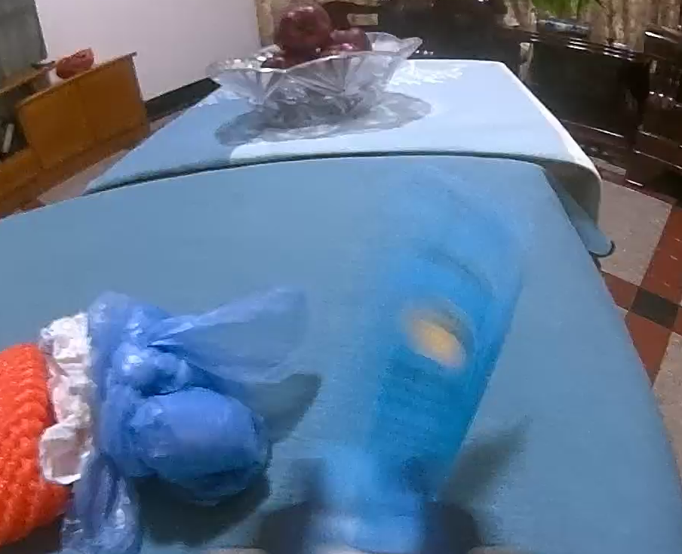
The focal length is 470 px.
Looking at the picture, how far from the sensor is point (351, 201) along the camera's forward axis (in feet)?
1.166

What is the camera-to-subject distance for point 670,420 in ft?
2.211

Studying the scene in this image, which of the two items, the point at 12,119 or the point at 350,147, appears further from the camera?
the point at 12,119

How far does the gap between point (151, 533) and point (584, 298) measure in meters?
0.248

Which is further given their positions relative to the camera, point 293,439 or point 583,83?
point 583,83

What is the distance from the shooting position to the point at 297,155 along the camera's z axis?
455mm

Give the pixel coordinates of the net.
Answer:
[3, 442]

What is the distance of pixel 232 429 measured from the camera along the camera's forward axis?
0.156m

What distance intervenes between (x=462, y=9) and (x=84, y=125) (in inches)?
86.74

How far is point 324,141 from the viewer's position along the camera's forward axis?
1.576 feet

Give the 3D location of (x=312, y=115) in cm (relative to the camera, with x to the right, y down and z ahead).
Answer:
(-3.5, -19.4, 53.2)

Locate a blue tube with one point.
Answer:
(433, 367)

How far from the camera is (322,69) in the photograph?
18.19 inches

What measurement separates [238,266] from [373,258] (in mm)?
89

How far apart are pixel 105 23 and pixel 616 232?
127.14 inches

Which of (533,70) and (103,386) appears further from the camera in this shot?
(533,70)

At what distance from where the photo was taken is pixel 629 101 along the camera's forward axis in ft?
4.814

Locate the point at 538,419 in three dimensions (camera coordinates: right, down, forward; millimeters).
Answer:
(84, 58, 177)

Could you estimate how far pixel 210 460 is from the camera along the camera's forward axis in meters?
0.148
